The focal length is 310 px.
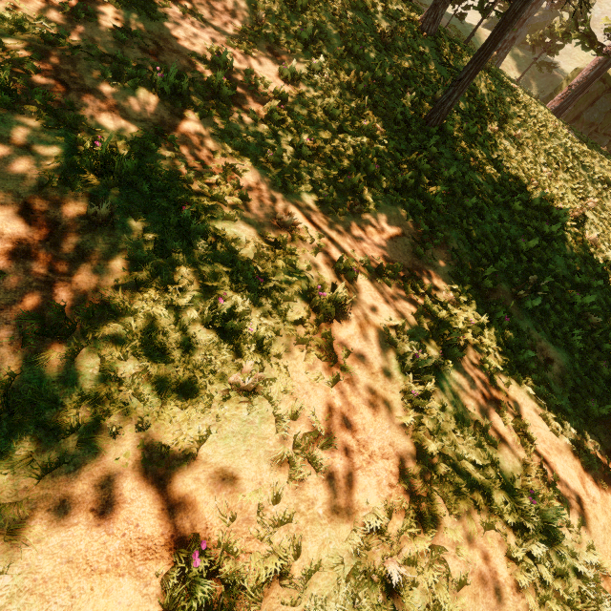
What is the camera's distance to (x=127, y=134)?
541 cm

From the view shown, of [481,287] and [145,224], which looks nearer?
[145,224]

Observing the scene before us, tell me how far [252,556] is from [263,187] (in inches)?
232

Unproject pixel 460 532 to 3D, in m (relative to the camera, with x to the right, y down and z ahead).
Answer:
(1.92, 2.80, 3.78)

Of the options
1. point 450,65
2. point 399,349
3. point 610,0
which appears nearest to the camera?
point 399,349

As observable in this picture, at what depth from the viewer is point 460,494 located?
4.02m

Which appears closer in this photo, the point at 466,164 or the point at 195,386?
the point at 195,386

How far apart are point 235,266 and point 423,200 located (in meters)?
6.39

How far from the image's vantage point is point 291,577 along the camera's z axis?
2873 millimetres

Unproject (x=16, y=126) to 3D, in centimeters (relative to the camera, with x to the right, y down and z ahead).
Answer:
(-424, -263, 448)

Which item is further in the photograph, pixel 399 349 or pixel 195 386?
pixel 399 349

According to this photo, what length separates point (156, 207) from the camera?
15.4 feet

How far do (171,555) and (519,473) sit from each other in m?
4.97

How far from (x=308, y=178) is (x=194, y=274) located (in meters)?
4.23

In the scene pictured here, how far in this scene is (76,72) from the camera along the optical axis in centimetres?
573

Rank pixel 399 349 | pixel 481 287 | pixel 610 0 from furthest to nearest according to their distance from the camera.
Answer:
pixel 610 0
pixel 481 287
pixel 399 349

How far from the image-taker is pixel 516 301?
835cm

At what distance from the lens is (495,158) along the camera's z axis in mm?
11359

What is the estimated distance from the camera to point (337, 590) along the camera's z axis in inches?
116

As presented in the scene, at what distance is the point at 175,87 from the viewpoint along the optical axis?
660cm

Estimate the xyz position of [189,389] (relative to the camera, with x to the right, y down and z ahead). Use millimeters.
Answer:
(-1296, 944, 3412)

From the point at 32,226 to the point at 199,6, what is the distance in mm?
9370

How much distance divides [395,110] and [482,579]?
11701 millimetres
